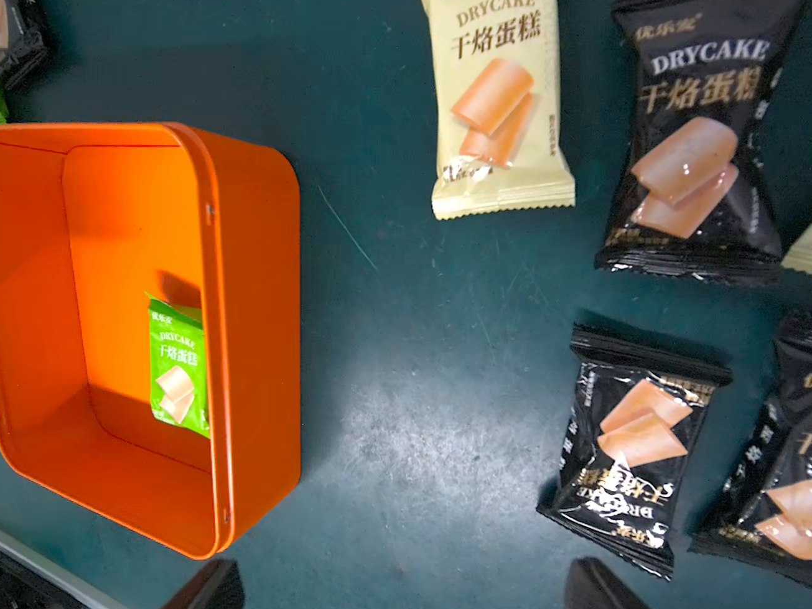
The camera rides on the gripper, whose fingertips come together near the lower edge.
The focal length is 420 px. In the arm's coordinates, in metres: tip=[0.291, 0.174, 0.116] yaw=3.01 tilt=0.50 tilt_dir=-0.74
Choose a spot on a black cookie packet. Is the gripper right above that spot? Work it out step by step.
Black cookie packet: pixel (644, 391)
Where the gripper would land: (497, 427)
Gap right in the picture ≈ 0.054 m
Gap up in the picture ≈ 0.026 m
Picture right, in the arm's axes = (cos(yaw), sin(yaw)) = (cos(3.01), sin(3.01)) = (-0.991, 0.131)
Picture up, in the arm's axes = (-sin(yaw), cos(yaw)) = (-0.131, -0.991)
Move = gap right × picture right + gap up × picture up = 0.054 × (-0.991, 0.131) + 0.026 × (-0.131, -0.991) = (-0.057, -0.019) m
Target = tip + move = (0.291, 0.174) + (-0.057, -0.019) = (0.234, 0.155) m
Length of the move = √((-0.057)² + (-0.019)²) = 0.060 m
Lined up (within 0.02 m)? 0.060 ≥ 0.02, so no
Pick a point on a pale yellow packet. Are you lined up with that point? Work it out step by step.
Pale yellow packet: pixel (494, 28)
Where the gripper would land: (497, 427)
Gap right in the picture ≈ -0.005 m
Gap up in the picture ≈ 0.145 m
Picture right, in the arm's axes = (cos(yaw), sin(yaw)) = (cos(3.01), sin(3.01)) = (-0.991, 0.131)
Picture up, in the arm's axes = (-sin(yaw), cos(yaw)) = (-0.131, -0.991)
Move = gap right × picture right + gap up × picture up = -0.005 × (-0.991, 0.131) + 0.145 × (-0.131, -0.991) = (-0.014, -0.144) m
Target = tip + move = (0.291, 0.174) + (-0.014, -0.144) = (0.277, 0.030) m
Length of the move = √((-0.014)² + (-0.144)²) = 0.145 m
Lined up (within 0.02 m)? 0.145 ≥ 0.02, so no
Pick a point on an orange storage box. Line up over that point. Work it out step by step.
Orange storage box: pixel (101, 214)
Where the gripper would land: (497, 427)
Gap right in the picture ≈ -0.254 m
Gap up in the picture ≈ 0.097 m
Picture right, in the arm's axes = (cos(yaw), sin(yaw)) = (cos(3.01), sin(3.01)) = (-0.991, 0.131)
Picture up, in the arm's axes = (-sin(yaw), cos(yaw)) = (-0.131, -0.991)
Move = gap right × picture right + gap up × picture up = -0.254 × (-0.991, 0.131) + 0.097 × (-0.131, -0.991) = (0.239, -0.129) m
Target = tip + move = (0.291, 0.174) + (0.239, -0.129) = (0.530, 0.045) m
Length of the move = √(0.239² + (-0.129)²) = 0.272 m
Lined up before moving (within 0.02 m)? 0.272 ≥ 0.02, so no
